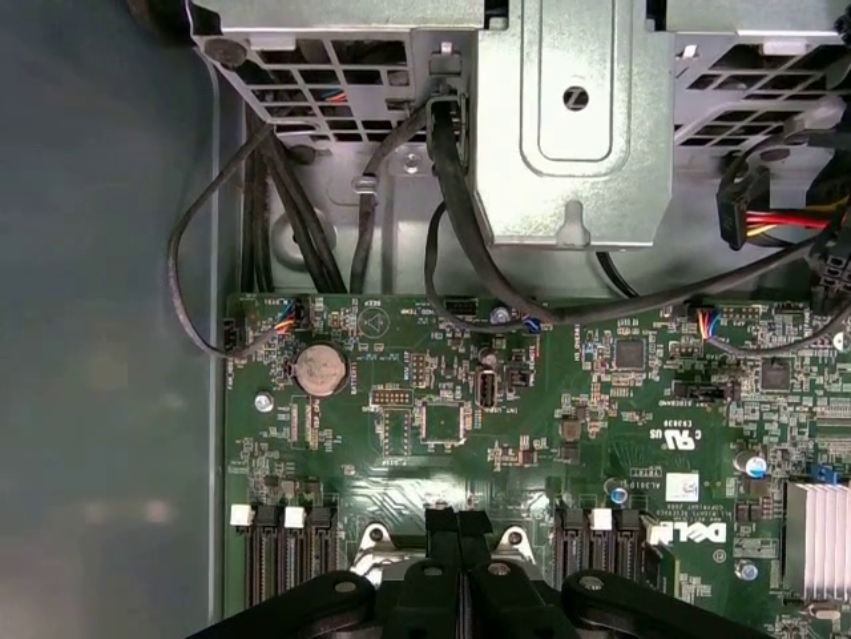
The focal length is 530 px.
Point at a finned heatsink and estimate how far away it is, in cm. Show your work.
Location: (814, 539)
Endpoints: (817, 483), (817, 598)
Size in pixels = 598 - 483 = 115 px
Real size: about 4.5 cm
Depth = focal length * real size / size in pixels = 530 * 4.5 / 115 = 20.7 cm
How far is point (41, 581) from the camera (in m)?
0.118
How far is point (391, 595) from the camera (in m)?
0.108
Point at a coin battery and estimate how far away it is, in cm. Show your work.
Location: (319, 369)
Endpoints: (301, 348), (341, 388)
Size in pixels = sqrt((341 - 301)^2 + (388 - 348)^2) = 57 px
Real size: about 2.2 cm
Depth = focal length * real size / size in pixels = 530 * 2.2 / 57 = 20.5 cm
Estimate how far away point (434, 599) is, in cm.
9.9
